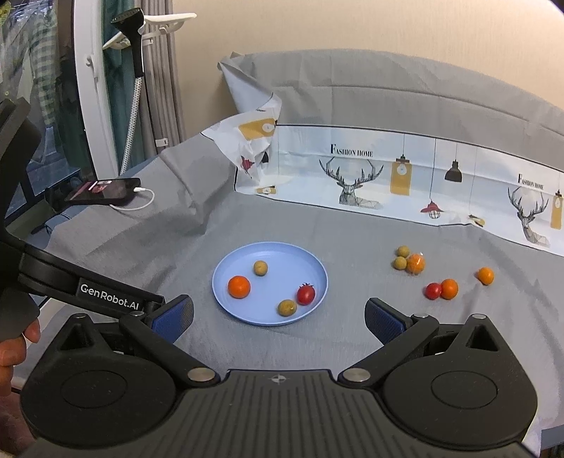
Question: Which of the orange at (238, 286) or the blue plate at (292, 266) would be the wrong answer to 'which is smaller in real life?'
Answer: The blue plate

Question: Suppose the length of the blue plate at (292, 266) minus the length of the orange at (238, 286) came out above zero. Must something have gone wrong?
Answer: No

